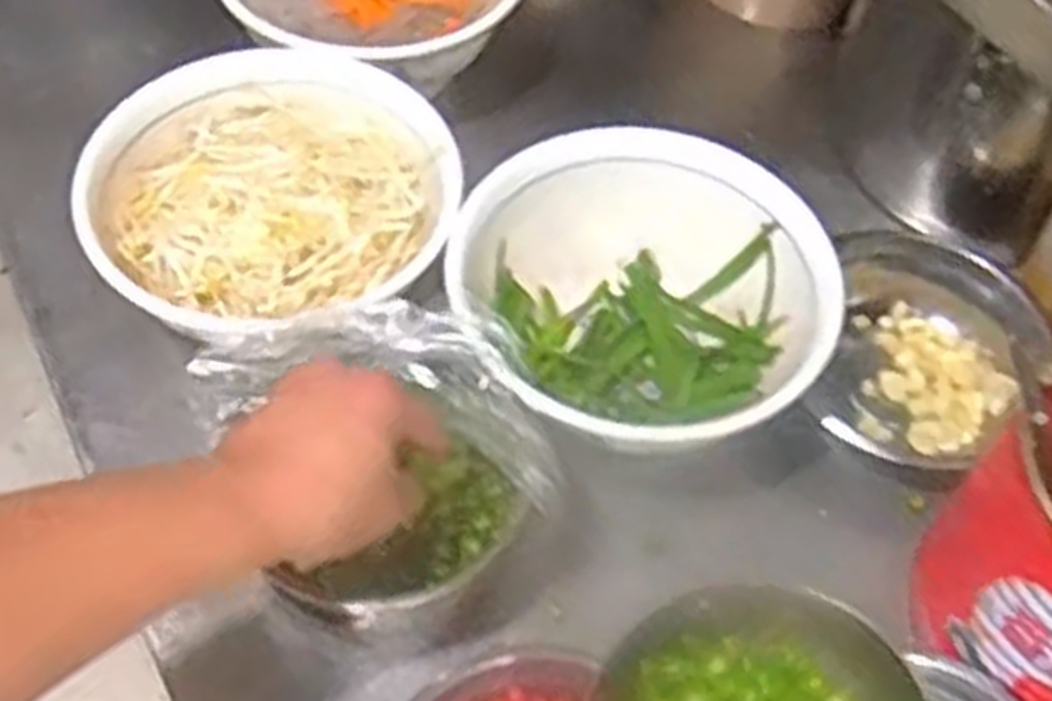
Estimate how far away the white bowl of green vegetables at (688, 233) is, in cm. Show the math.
Endpoints: (445, 289), (845, 289)
Real size ~ 22.3 cm
Size in pixels = 845 - 445 = 400 px
Focal length ~ 1290 px
Depth = focal length * real size / size in pixels = 1290 * 22.3 / 400 = 71.9 cm
